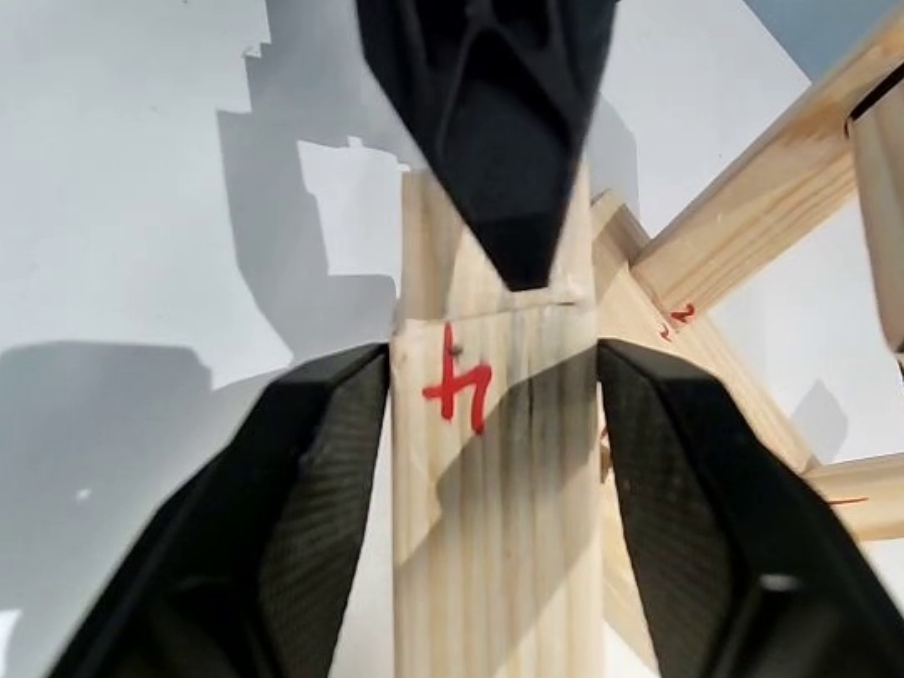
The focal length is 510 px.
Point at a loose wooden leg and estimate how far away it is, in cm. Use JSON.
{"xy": [495, 560], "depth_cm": 9.0}
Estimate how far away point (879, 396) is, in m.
0.401
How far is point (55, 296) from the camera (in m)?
0.121
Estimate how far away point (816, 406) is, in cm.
33.3
